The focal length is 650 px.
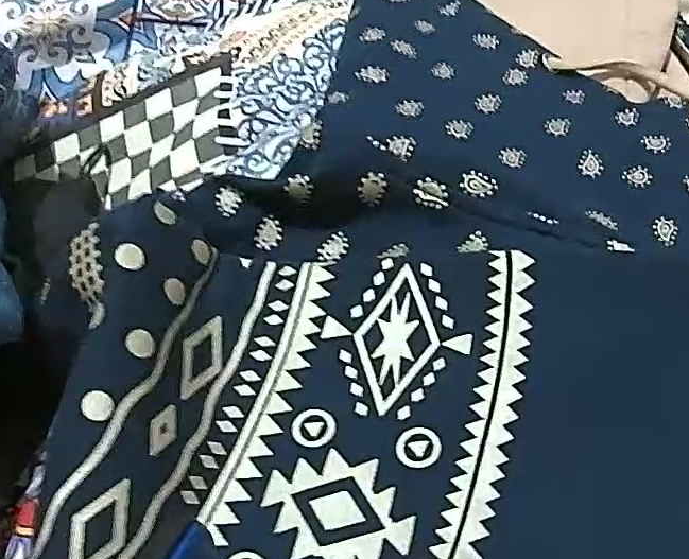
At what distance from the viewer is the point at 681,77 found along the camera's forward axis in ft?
0.918

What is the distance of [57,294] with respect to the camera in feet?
0.633

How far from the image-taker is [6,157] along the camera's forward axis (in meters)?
0.275

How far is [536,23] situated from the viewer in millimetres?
282

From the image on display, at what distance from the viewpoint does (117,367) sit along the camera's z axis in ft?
0.531

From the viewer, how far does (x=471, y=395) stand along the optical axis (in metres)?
0.176

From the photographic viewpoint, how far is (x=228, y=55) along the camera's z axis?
12.49 inches

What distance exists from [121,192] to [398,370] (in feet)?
0.657

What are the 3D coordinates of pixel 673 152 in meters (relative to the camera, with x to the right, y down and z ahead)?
(0.126, -0.053, 0.228)

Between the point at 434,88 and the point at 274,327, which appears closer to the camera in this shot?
the point at 274,327

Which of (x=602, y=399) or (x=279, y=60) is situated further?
(x=279, y=60)

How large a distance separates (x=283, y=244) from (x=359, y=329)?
0.054 metres

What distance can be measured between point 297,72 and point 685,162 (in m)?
0.178

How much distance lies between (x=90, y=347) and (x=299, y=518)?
0.231 feet

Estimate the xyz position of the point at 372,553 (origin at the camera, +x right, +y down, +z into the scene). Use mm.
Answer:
(5, 68, 152)

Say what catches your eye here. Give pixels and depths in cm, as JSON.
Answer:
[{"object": "navy patterned hoodie", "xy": [564, 407], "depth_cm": 17.2}]

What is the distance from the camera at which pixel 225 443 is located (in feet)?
0.570

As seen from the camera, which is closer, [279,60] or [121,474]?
[121,474]
